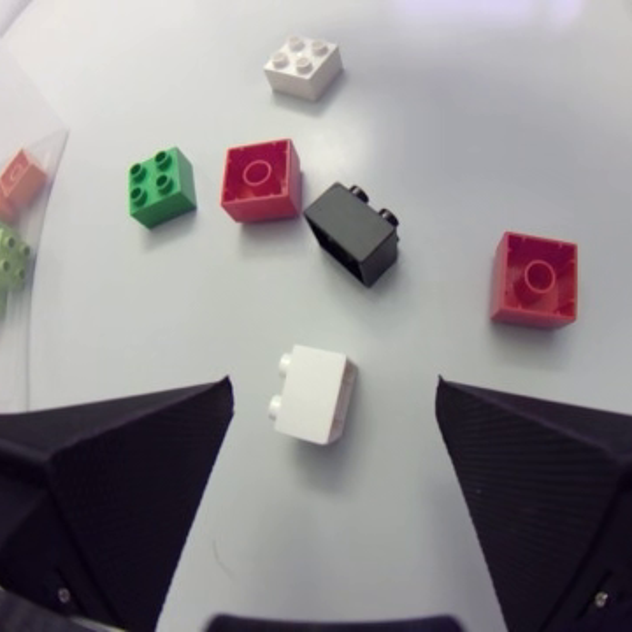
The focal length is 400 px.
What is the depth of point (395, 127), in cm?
19.2
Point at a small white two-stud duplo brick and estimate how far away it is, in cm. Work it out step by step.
Pixel: (316, 394)
Opposite edges: (301, 439), (322, 350)
Size in the image = √((322 - 301)² + (439 - 350)²) = 91 px
Actual size ≈ 3.2 cm
Distance from the camera = focal length · actual size / size in the image = 400 · 3.2 / 91 = 14.1 cm
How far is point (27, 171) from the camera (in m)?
0.202
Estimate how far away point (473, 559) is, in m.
0.129
